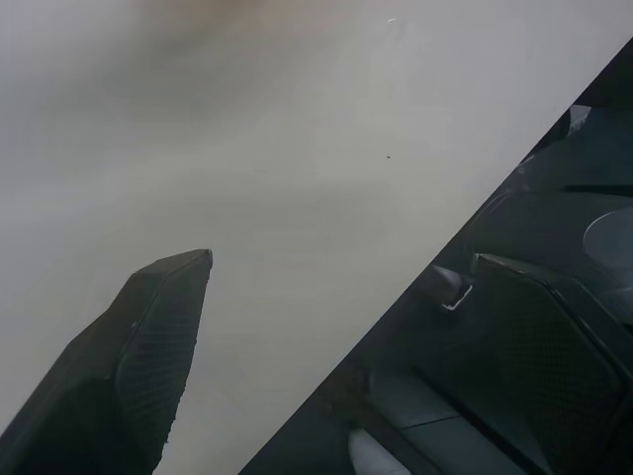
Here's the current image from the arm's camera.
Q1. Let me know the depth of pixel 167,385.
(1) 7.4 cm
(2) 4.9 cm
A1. 1

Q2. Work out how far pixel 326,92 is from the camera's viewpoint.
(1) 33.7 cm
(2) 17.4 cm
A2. 2

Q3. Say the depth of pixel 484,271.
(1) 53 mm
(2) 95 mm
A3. 2

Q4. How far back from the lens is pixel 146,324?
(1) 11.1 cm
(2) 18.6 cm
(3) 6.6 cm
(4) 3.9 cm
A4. 3

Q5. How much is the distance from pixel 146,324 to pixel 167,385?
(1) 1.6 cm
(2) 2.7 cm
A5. 1

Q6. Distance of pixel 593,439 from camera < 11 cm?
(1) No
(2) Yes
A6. 2

